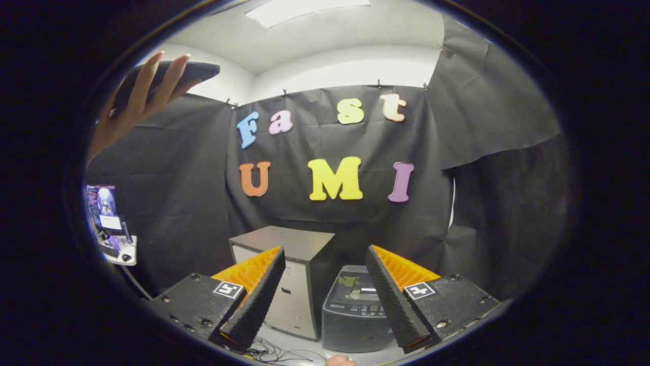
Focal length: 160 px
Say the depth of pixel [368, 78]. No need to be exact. 108 centimetres.
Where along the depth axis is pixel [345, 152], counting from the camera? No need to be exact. 106 centimetres.
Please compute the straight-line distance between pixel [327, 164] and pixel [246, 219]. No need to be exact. 86 centimetres.
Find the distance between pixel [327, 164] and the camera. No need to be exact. 109 centimetres.
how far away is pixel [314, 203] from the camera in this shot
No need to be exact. 113 centimetres.
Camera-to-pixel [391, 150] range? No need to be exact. 100 centimetres.
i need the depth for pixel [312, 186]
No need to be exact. 112 centimetres.
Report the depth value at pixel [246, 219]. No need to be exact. 123 centimetres.
